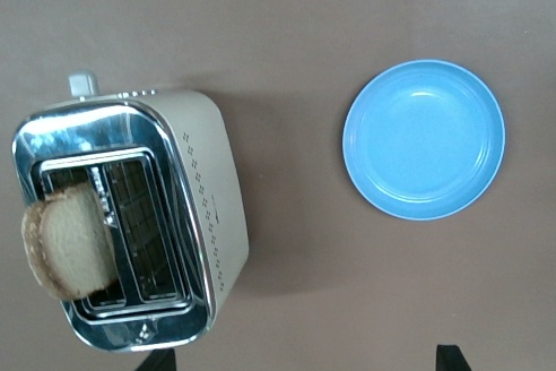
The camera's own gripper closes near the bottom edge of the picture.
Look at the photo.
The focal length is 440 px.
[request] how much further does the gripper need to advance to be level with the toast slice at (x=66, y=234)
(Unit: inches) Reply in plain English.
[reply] Still 8.6 in.
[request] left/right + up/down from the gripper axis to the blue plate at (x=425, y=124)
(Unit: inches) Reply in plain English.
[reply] To center the blue plate at (x=425, y=124) on the tool axis, the gripper moves 4.7 in to the right and 4.3 in up.
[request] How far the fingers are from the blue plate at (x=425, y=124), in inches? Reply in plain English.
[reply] 16.8 in from the fingertips.
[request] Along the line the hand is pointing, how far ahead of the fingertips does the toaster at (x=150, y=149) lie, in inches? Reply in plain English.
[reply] 8.9 in.
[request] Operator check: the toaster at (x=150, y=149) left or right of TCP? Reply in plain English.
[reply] I'd say left.
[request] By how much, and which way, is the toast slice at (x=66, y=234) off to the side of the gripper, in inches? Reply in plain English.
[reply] 9.0 in to the left to line up with the toast slice at (x=66, y=234).
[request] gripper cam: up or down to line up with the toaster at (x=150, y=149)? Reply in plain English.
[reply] Should be up.
